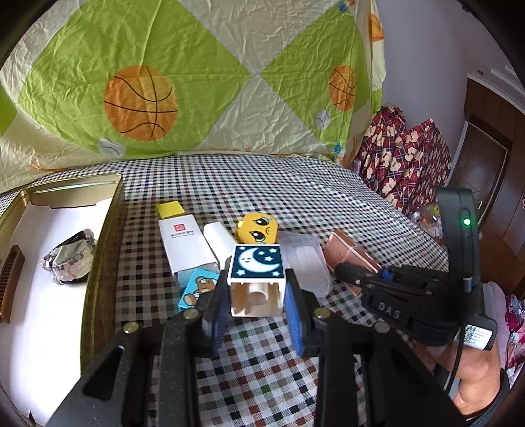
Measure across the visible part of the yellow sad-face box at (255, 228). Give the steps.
Physical size ≈ 4.3 cm
Edge pixels: (237, 228), (277, 228)
Size in the image = 277 - 237 = 40 px
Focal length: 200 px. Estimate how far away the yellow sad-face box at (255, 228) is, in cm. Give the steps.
Distance = focal length × physical size / size in the image = 200 × 4.3 / 40 = 21.5 cm
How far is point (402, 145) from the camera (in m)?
0.64
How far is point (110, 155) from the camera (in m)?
0.32
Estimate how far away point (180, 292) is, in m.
0.16
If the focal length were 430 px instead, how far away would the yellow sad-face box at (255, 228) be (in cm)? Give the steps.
Distance = focal length × physical size / size in the image = 430 × 4.3 / 40 = 46.2 cm
